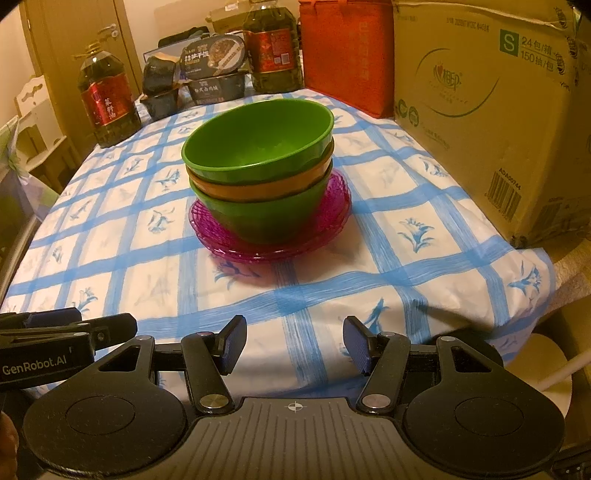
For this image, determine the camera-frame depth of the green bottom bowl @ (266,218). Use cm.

approximately 24.9 centimetres

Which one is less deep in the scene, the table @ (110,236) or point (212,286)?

point (212,286)

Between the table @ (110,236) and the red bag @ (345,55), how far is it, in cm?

approximately 61.8 centimetres

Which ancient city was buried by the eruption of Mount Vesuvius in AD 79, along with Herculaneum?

Pompeii was buried by that eruption.

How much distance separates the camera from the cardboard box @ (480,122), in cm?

approximately 27.4 centimetres

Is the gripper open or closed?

The gripper is open.

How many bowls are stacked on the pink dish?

There are three bowls in the stack.

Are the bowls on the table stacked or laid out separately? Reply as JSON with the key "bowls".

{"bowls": "stacked"}

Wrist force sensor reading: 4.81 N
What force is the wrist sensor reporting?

The wrist sensor is reporting 4.81 N.

